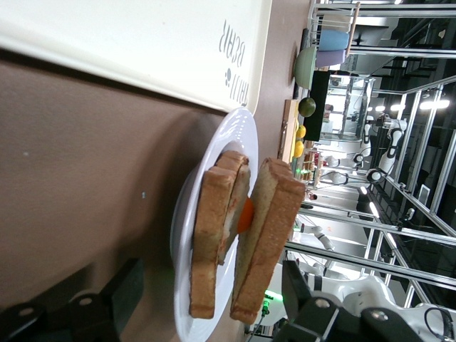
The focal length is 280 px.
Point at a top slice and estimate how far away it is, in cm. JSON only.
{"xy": [267, 242], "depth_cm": 19.6}
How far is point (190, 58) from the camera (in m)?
0.203
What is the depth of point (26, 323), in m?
0.095
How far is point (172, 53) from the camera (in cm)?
17.9
